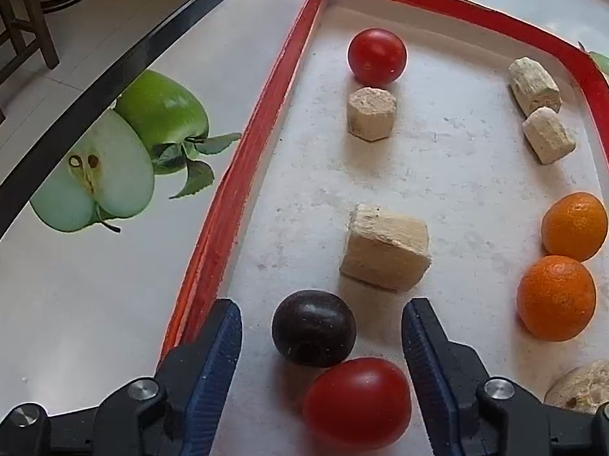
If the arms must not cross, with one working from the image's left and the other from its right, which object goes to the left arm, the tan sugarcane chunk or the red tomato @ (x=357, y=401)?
the red tomato

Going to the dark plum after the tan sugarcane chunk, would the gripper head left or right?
left

